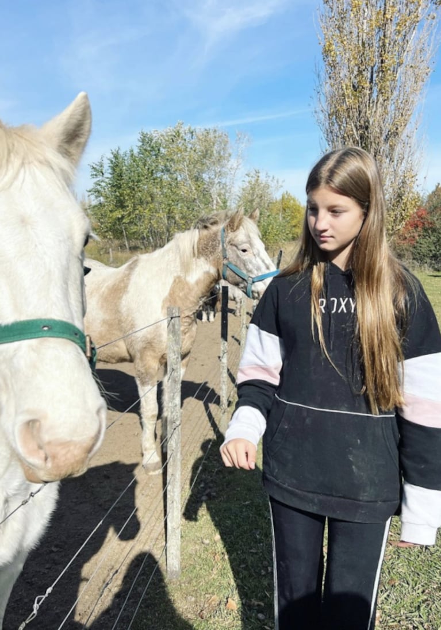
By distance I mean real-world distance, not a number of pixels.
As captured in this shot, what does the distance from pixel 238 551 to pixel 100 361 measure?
2.69 m

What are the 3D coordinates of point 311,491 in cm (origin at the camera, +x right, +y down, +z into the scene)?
(35, 68, 151)

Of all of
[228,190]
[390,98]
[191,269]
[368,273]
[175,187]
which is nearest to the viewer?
[368,273]

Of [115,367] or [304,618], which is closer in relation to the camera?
[304,618]

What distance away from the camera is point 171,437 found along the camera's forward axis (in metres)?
2.71

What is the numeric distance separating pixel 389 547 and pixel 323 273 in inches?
100

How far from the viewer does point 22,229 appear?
1.13 meters

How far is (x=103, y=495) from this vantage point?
3.79 metres

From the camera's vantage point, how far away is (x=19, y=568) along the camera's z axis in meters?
1.75

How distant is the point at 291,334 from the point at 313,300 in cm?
17

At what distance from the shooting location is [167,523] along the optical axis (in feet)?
9.04

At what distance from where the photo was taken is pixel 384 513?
1.46 m

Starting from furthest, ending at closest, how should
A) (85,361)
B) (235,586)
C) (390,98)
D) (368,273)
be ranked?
(390,98) > (235,586) > (368,273) > (85,361)

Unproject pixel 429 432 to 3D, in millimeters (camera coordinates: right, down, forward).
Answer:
(745, 420, 1395)

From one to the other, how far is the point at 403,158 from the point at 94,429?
15366mm

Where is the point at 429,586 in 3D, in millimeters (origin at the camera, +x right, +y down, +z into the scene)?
(1376, 1791, 2576)

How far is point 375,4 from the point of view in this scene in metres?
12.5

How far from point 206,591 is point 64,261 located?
2551 mm

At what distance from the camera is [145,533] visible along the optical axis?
3.25 metres

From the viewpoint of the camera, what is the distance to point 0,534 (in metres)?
1.42

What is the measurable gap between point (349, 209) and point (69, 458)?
1.28 m

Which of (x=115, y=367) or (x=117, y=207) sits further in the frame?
(x=117, y=207)
